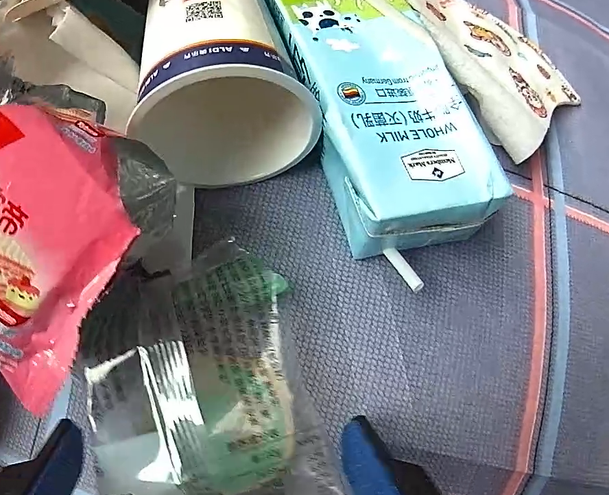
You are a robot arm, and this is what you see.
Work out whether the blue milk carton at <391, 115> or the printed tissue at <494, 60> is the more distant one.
The printed tissue

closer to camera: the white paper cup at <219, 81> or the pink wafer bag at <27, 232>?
The pink wafer bag

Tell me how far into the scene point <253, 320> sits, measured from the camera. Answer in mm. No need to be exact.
Approximately 109 mm

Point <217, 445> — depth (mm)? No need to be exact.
Approximately 89 mm

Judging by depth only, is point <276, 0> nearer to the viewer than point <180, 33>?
No

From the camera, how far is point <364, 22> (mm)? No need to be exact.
Approximately 132 mm

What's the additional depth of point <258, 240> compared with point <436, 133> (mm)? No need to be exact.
Approximately 21 mm

